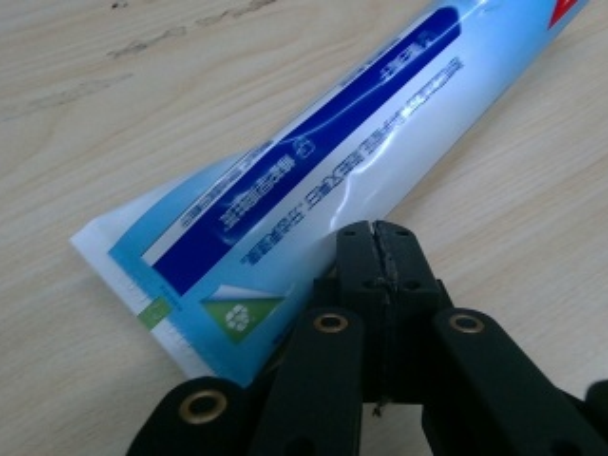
How far away from the viewer does the spot at column 555, row 363 sit?
Answer: The image puts the spot at column 555, row 363 at a depth of 109mm.
what is distance of the spot at column 489, row 293 to the camera
Answer: The depth of the spot at column 489, row 293 is 117mm.
At what distance from the camera does the spot at column 415, row 162 appear?
Answer: The image puts the spot at column 415, row 162 at a depth of 116mm.
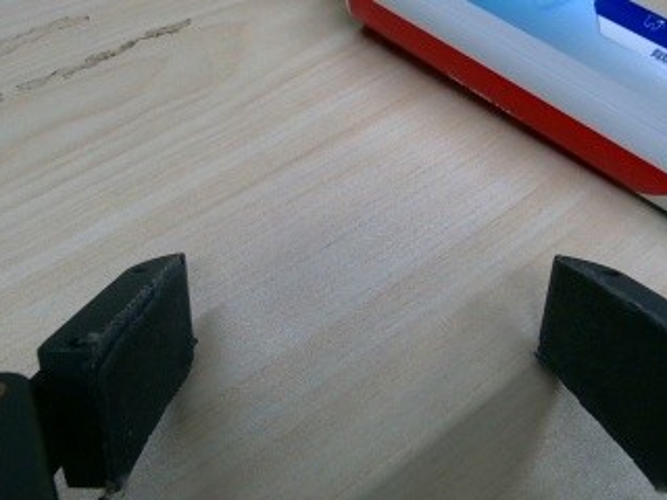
How far away from the viewer does the spot at column 288, row 205 sit?
Answer: The image puts the spot at column 288, row 205 at a depth of 122mm.
what is distance of the spot at column 549, row 463 to the camera
Answer: The depth of the spot at column 549, row 463 is 93mm.
At what distance from the camera does the spot at column 319, row 228 appear?
Answer: The image puts the spot at column 319, row 228 at a depth of 118mm.
